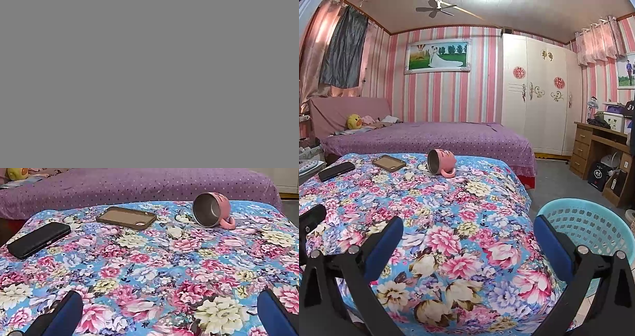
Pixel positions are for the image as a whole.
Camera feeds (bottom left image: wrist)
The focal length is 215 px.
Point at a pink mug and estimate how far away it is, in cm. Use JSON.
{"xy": [211, 214], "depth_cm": 50.7}
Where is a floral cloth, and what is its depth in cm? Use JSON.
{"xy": [154, 289], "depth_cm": 28.5}
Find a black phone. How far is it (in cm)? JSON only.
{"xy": [39, 239], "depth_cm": 40.5}
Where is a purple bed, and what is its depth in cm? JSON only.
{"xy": [134, 182], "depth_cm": 114.7}
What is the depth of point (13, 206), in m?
1.104
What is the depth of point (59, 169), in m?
2.095
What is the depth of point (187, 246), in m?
0.398
